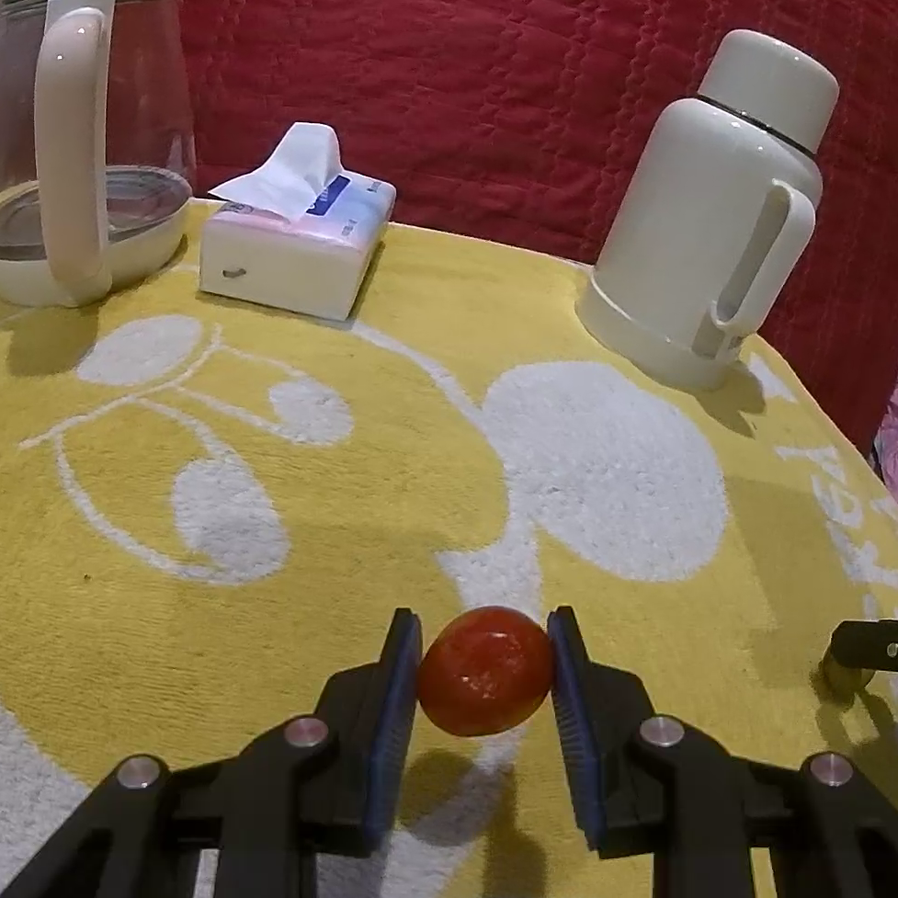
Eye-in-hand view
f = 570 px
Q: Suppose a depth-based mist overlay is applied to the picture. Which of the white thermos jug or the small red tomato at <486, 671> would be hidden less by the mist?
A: the small red tomato
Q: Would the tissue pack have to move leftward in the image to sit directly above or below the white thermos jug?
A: no
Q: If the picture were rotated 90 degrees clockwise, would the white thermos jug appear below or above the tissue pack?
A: below
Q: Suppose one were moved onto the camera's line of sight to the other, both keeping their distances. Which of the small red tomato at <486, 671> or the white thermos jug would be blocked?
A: the white thermos jug
